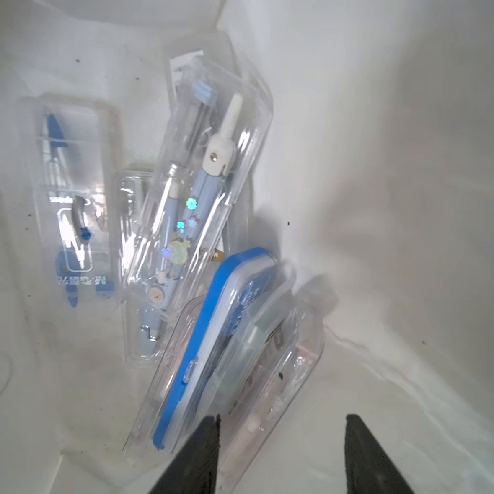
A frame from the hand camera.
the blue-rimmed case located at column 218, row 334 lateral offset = 3.4 cm left
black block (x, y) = Not in this picture
